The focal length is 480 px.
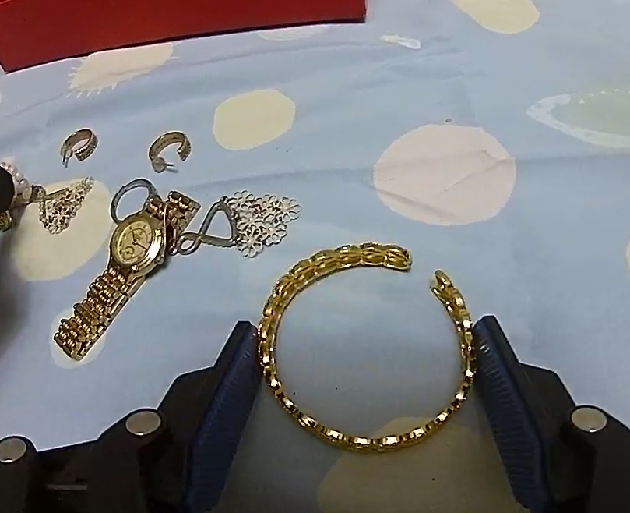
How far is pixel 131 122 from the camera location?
20.0cm

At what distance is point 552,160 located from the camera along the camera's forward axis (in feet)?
0.496

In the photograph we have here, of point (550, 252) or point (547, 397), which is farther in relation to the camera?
point (550, 252)

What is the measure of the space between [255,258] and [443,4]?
0.160 meters

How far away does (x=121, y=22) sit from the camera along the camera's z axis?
0.220 m

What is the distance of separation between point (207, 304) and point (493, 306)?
0.086 meters

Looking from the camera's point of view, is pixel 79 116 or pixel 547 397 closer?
pixel 547 397

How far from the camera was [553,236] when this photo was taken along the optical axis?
0.450ft

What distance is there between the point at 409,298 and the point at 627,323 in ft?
0.218

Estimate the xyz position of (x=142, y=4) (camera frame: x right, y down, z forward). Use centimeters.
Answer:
(-9.1, -12.5, 20.9)

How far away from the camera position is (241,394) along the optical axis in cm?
10.6

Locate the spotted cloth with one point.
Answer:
[596, 72]

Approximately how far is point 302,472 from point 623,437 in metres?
0.079

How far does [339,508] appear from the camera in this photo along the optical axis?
110 mm

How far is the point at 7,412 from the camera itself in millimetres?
137

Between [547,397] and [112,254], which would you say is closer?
[547,397]

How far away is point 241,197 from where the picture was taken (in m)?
0.166

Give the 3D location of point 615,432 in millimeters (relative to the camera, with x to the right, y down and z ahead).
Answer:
(50, 32, 66)
